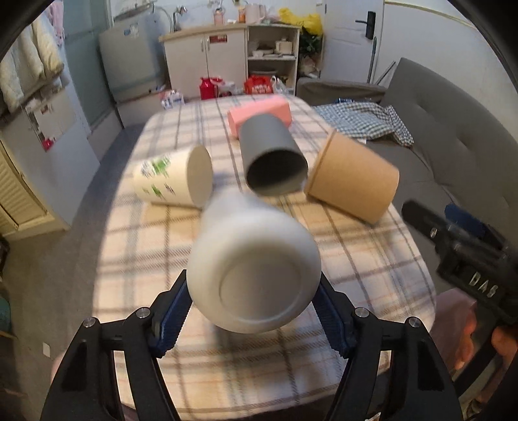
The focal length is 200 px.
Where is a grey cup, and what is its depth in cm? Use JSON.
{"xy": [274, 159], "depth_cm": 26.0}
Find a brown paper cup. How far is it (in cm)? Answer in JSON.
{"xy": [353, 178], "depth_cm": 17.3}
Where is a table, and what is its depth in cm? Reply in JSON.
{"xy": [135, 259], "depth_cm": 19.1}
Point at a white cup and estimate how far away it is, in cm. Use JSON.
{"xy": [255, 269], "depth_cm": 8.5}
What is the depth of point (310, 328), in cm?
15.2
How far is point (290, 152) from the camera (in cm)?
23.5
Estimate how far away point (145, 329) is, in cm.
6.4
